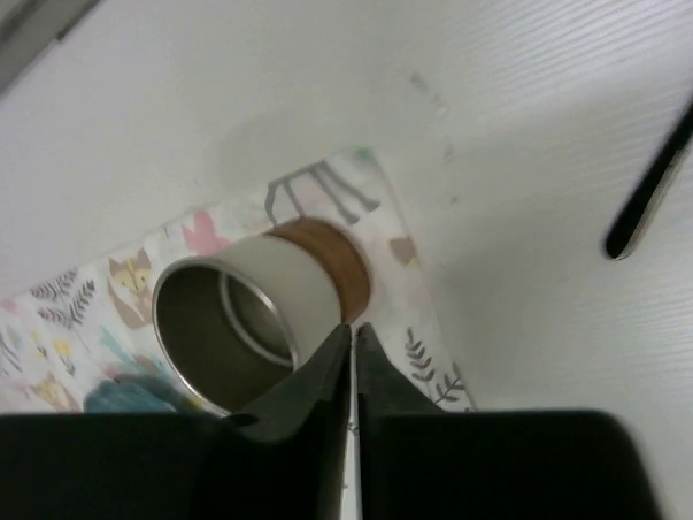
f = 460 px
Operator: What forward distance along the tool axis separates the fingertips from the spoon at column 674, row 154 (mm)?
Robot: Still 60 mm.
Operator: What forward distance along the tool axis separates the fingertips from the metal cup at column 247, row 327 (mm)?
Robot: Still 44 mm.
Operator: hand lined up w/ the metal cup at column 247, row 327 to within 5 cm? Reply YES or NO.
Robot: NO
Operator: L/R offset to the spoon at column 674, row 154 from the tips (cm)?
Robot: Should be 11.9 cm to the right.
